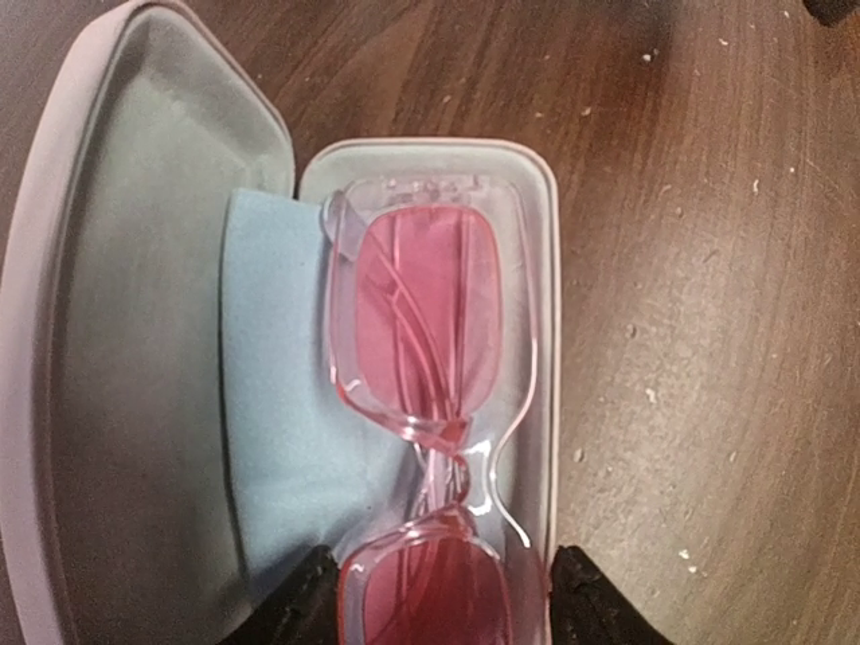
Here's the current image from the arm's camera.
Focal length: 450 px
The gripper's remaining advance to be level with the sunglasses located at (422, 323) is 4.1 cm.
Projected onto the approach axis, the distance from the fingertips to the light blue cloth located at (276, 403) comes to 2.0 cm.
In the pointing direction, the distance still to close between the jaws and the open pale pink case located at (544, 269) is 5.5 cm.
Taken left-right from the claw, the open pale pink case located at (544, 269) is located 2.7 cm right.
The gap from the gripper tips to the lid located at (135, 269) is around 8.9 cm.
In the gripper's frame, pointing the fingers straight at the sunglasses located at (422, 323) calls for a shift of 0.6 cm left and 4.3 cm up.
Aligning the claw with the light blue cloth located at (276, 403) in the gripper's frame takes 3.9 cm left and 3.2 cm up.
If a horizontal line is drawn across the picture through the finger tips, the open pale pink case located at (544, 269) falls above it.
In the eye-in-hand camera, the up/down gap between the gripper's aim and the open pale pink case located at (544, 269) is 5.4 cm up.
